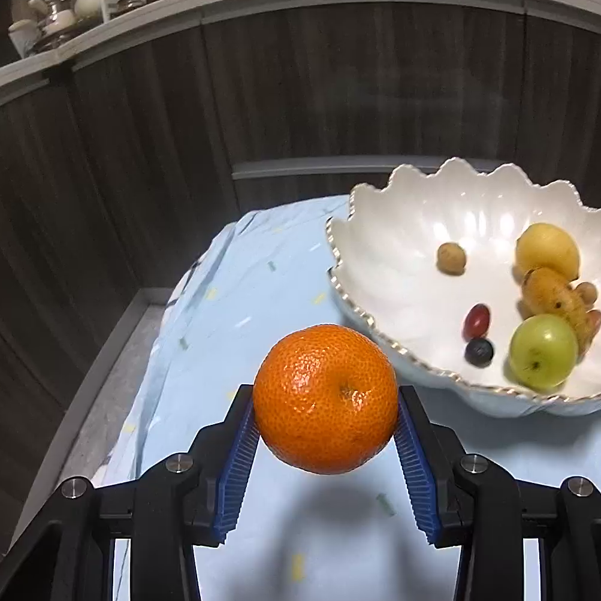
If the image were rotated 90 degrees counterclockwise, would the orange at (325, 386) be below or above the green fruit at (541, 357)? Below.
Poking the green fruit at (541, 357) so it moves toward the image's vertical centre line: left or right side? Right.
